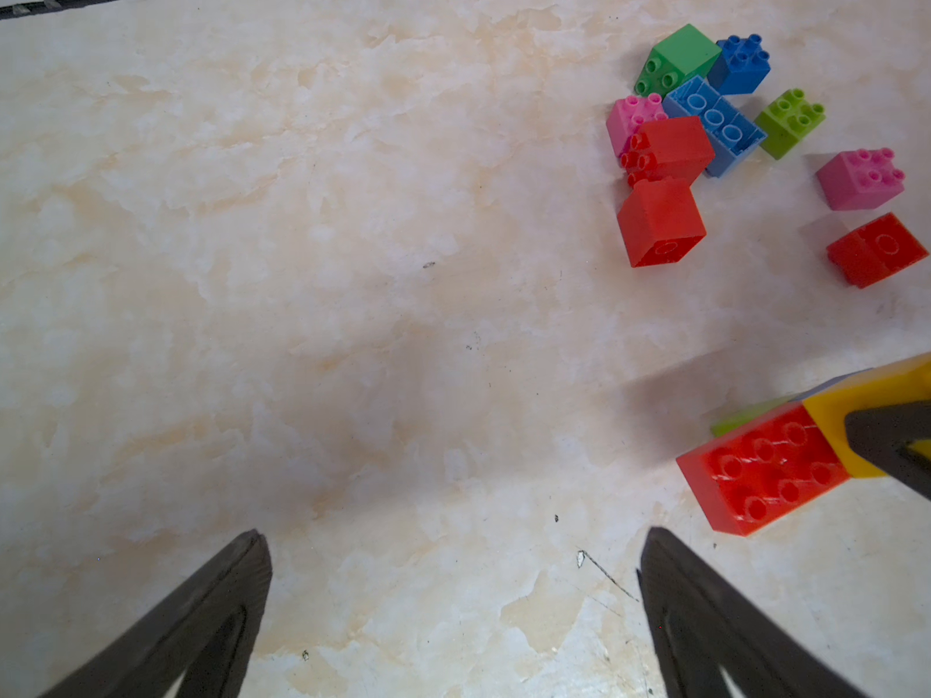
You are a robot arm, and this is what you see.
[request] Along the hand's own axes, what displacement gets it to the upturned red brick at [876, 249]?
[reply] 0.262 meters right, 0.023 meters up, 0.172 meters forward
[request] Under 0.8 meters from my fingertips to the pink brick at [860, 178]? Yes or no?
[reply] yes
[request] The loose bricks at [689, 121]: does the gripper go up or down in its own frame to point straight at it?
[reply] up
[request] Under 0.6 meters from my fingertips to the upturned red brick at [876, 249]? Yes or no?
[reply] yes
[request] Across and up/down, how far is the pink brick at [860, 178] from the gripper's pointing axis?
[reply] 0.272 meters right, 0.058 meters up
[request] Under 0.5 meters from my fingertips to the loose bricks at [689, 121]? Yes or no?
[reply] yes
